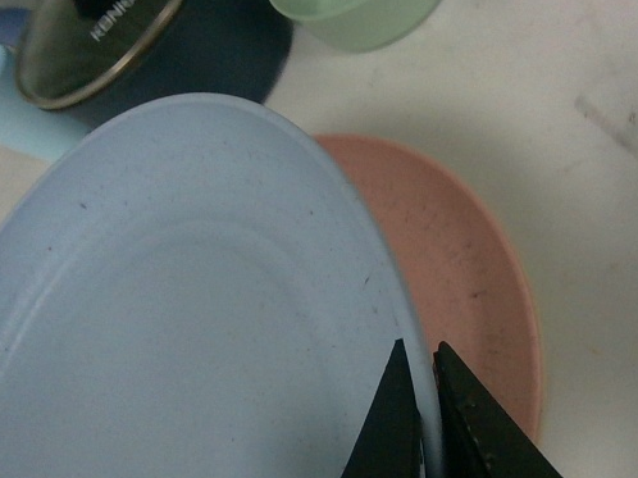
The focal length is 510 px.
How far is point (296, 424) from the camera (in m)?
0.124
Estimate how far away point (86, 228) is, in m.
0.188
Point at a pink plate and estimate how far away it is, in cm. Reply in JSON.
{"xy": [456, 259], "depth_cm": 22.6}
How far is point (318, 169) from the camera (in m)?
0.109
